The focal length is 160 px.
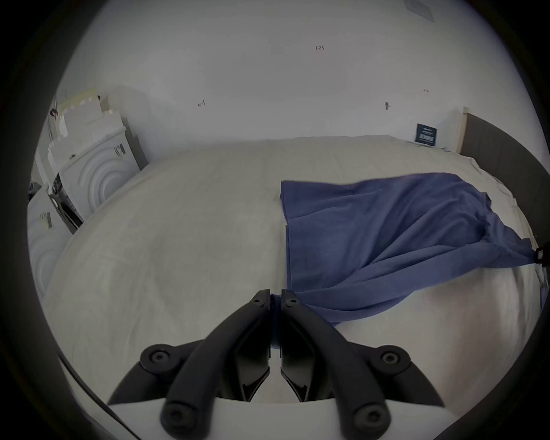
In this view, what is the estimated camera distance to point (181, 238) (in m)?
0.265

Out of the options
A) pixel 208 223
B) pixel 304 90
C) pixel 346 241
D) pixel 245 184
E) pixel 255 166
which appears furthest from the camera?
pixel 304 90

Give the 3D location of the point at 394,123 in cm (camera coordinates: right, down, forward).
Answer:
(63.7, -52.1, 61.5)

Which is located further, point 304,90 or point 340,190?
point 304,90

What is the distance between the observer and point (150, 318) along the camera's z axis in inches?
6.05

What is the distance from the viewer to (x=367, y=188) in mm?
299

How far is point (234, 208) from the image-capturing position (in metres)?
0.309

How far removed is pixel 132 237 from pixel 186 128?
80.5 cm

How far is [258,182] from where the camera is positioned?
1.238 feet

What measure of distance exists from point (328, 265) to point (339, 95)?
0.811 meters

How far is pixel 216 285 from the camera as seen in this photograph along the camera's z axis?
19.3cm

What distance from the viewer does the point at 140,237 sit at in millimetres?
280

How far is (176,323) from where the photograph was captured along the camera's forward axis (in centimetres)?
15.3

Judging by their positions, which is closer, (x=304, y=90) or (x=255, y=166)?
(x=255, y=166)

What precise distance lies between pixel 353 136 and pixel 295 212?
638 millimetres

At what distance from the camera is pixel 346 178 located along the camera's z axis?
0.351m

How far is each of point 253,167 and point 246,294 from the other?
36.3cm

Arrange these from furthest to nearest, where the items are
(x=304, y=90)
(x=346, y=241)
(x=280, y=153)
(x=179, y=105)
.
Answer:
(x=179, y=105), (x=304, y=90), (x=280, y=153), (x=346, y=241)

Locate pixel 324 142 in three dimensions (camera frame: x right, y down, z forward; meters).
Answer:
(0.199, -0.314, 0.590)

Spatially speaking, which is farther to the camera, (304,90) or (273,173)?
(304,90)

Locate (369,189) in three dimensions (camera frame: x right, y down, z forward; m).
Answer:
(0.195, -0.065, 0.296)

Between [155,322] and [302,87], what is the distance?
0.937m

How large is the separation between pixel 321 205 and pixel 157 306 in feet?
0.999
